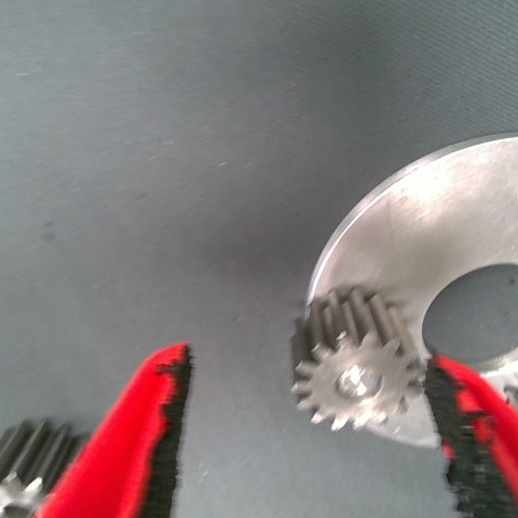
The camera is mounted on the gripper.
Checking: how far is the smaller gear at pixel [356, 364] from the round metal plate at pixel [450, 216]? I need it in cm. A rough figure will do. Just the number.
6
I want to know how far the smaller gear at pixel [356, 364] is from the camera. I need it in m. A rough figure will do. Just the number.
0.14
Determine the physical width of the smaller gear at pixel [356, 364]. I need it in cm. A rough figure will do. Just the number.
4
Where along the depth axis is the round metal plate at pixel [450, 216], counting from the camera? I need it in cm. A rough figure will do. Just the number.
14
